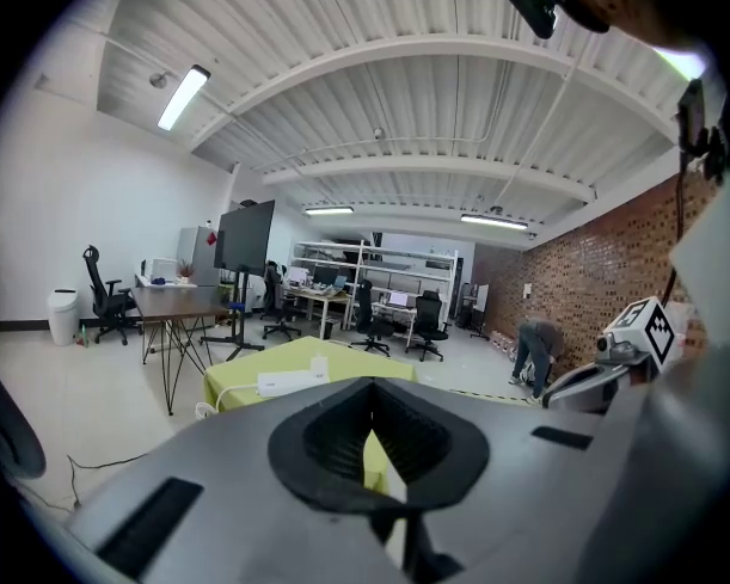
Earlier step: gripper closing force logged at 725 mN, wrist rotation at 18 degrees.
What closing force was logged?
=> 725 mN
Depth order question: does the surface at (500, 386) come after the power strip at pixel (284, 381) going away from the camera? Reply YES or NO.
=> YES.
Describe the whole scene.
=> A wide-angle view shows an office or workshop with a white ribbed ceiling, desks, black office chairs and a large screen on a stand. Dark gripper jaws point toward a table with a yellow-green cover, where white items and a cord sit. On the right, a person bends over near a brick wall.
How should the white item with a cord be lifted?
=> Gently, without tugging its cord.
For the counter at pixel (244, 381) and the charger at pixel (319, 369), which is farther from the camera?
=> The charger.
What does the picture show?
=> It shows a fisheye view from a gripper facing a green-covered table in a large room with desks, chairs and a brick wall.
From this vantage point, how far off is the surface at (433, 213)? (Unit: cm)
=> 339cm.
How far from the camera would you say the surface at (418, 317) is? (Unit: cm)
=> 307cm.
